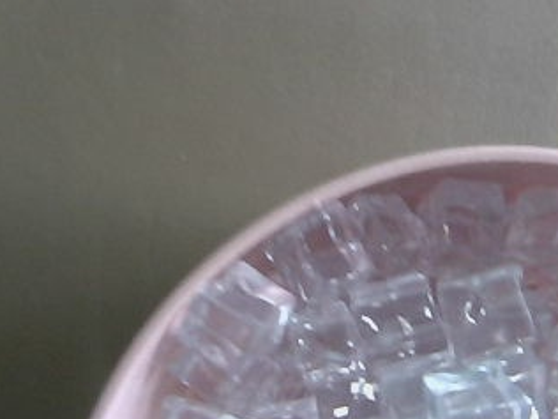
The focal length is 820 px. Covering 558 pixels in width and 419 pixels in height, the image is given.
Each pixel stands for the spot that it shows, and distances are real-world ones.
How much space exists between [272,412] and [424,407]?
4.5cm

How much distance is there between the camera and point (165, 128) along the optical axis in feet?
0.92

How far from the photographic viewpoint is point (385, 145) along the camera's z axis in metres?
0.29

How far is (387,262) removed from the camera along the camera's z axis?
24.2cm

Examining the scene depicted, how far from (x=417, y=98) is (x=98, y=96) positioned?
0.11 meters

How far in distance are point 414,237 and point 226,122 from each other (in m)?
0.08

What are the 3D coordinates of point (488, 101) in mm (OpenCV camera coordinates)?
(75, -39, 290)

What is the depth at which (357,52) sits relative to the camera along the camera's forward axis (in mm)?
283

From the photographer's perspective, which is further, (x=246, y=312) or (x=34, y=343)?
(x=34, y=343)

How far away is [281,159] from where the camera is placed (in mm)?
286

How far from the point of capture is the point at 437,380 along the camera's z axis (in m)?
0.22

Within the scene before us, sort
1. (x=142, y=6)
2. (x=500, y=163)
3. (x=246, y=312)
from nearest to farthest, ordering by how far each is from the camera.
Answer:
(x=500, y=163), (x=246, y=312), (x=142, y=6)

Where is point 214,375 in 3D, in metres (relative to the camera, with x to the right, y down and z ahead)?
(-0.018, 0.047, 0.239)

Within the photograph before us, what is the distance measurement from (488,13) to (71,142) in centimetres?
15.2

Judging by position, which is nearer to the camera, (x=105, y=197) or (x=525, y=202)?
(x=525, y=202)

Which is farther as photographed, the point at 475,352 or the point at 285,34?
the point at 285,34

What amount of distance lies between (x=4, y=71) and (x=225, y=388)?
0.13 metres

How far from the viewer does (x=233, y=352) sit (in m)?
0.23

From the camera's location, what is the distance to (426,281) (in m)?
0.24

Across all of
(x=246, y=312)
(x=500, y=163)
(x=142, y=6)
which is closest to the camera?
(x=500, y=163)

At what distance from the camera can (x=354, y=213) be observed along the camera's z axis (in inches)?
9.56

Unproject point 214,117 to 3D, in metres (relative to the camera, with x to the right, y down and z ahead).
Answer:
(-0.022, -0.032, 0.282)

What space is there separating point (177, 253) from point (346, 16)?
0.10m
